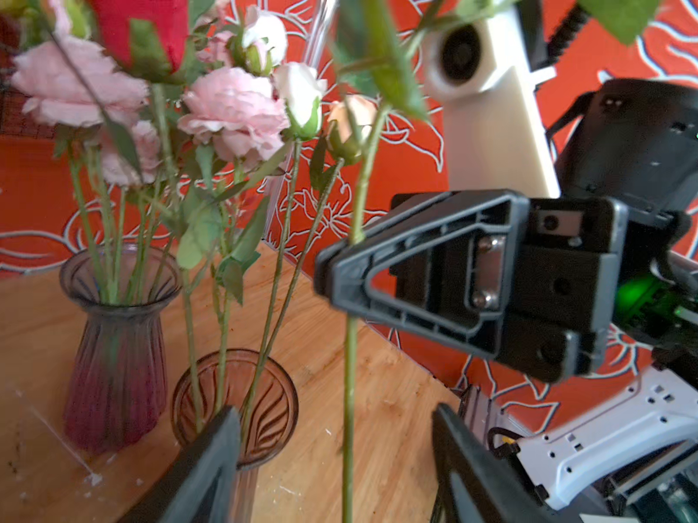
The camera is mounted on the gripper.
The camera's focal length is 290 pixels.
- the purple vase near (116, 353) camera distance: 0.287 meters
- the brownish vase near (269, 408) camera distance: 0.262 meters
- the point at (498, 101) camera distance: 0.146 meters
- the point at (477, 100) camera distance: 0.151 meters
